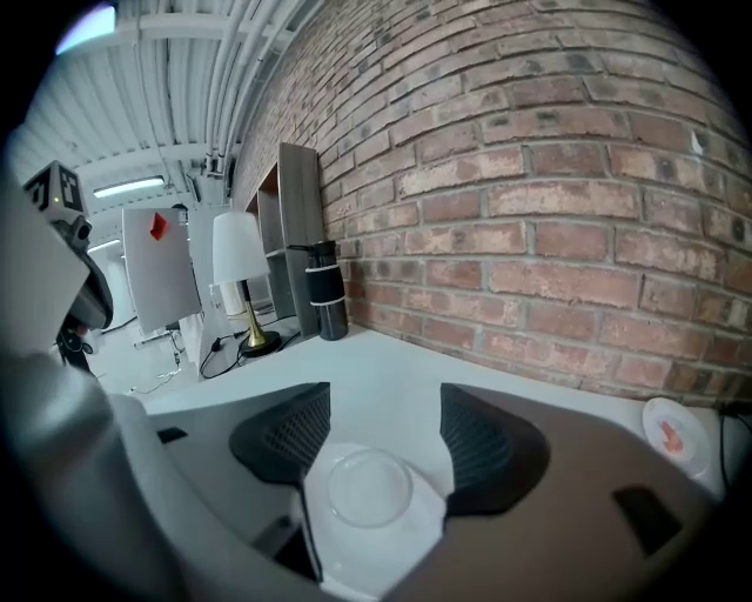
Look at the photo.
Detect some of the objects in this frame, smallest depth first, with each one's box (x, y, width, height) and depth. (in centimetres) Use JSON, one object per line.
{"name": "table lamp", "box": [213, 212, 68, 145], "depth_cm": 35.9}
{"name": "black bottle", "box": [288, 241, 61, 100], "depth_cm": 40.6}
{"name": "gray wooden shelf", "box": [247, 143, 77, 194], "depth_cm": 43.6}

